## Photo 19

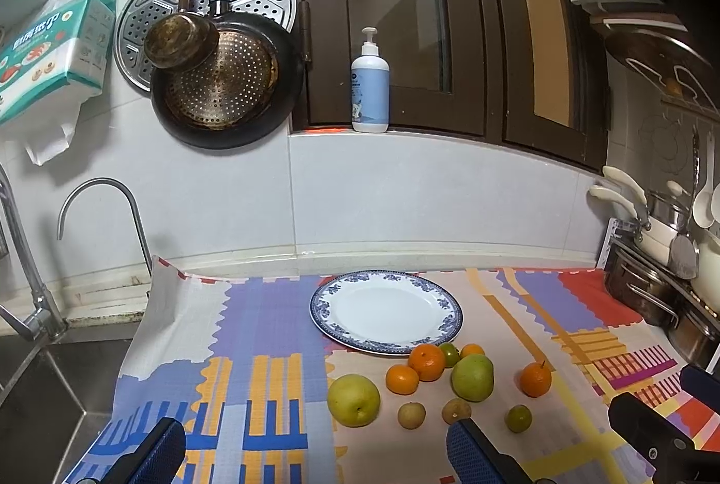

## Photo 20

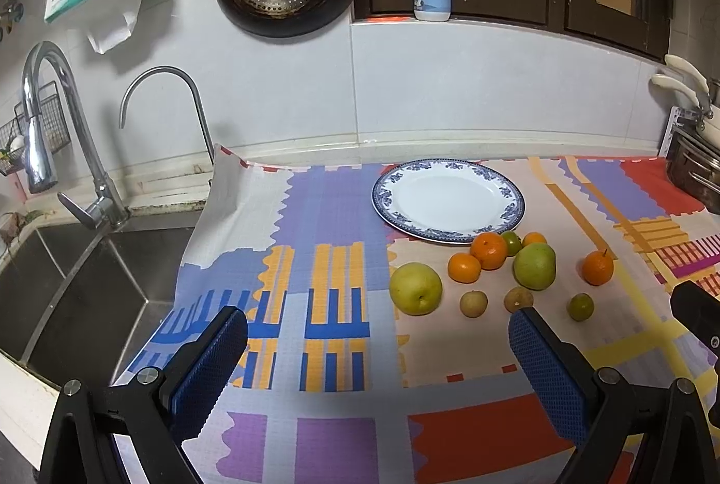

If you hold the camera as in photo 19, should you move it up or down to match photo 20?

Down

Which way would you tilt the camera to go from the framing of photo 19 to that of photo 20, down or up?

Down

